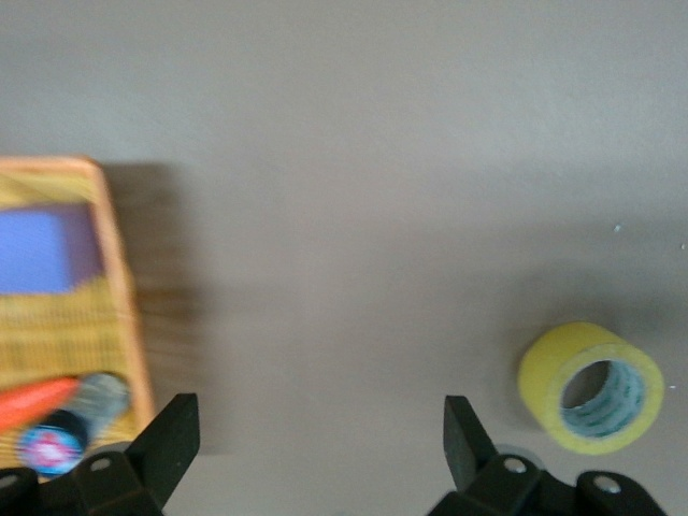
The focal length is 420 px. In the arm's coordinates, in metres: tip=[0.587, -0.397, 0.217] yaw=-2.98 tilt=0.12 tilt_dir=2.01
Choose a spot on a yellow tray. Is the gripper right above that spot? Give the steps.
Yellow tray: at (80, 332)
Where the gripper would land: (328, 282)
Offset right in the image ≈ -0.226 m
Offset up in the image ≈ -0.040 m
Image right, in the arm's axes = (cos(yaw), sin(yaw)) = (cos(-2.98), sin(-2.98)) = (-0.987, -0.161)
Image up, in the arm's axes = (-sin(yaw), cos(yaw)) = (0.161, -0.987)
Move = offset right × image right + offset up × image up = -0.226 × (-0.987, -0.161) + (-0.040) × (0.161, -0.987) = (0.217, 0.076) m
Target = tip + move = (0.587, -0.397) + (0.217, 0.076) = (0.804, -0.321) m
Distance to move = √(0.217² + 0.076²) = 0.230 m
Lined up (within 0.02 m)? 0.230 ≥ 0.02, so no
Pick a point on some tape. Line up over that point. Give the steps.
Tape: at (603, 425)
Where the gripper would land: (328, 282)
Offset right in the image ≈ 0.246 m
Offset up in the image ≈ -0.128 m
Image right, in the arm's axes = (cos(yaw), sin(yaw)) = (cos(-2.98), sin(-2.98)) = (-0.987, -0.161)
Image up, in the arm's axes = (-sin(yaw), cos(yaw)) = (0.161, -0.987)
Move = offset right × image right + offset up × image up = 0.246 × (-0.987, -0.161) + (-0.128) × (0.161, -0.987) = (-0.263, 0.087) m
Target = tip + move = (0.587, -0.397) + (-0.263, 0.087) = (0.324, -0.310) m
Distance to move = √((-0.263)² + 0.087²) = 0.277 m
Already lined up (within 0.02 m)? 0.277 ≥ 0.02, so no
